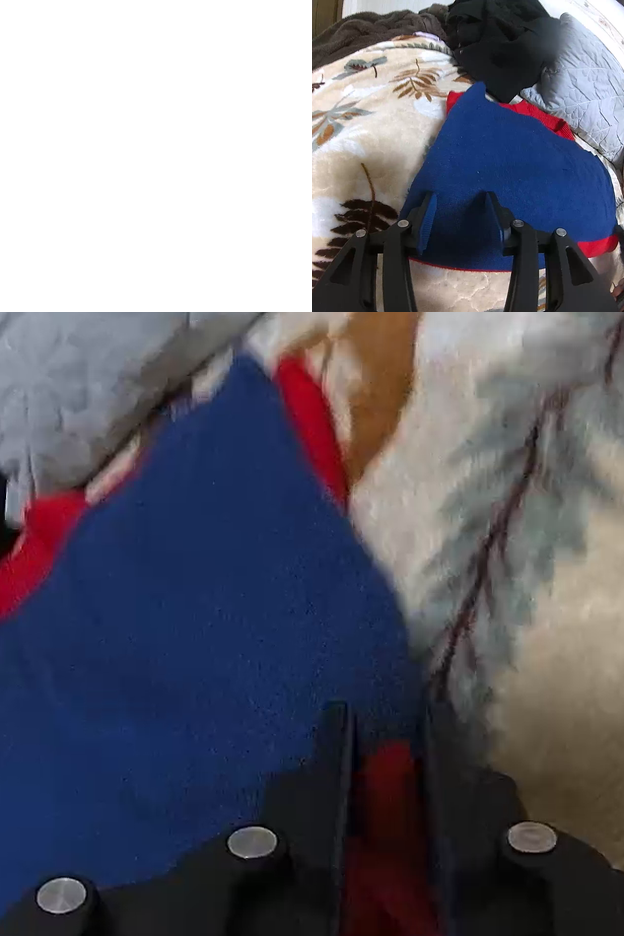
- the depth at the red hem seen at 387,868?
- 4.0 inches.
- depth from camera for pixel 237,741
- 6.0 inches.
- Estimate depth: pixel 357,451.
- 8.2 inches.
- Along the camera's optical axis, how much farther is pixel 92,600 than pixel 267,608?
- 2.0 inches.
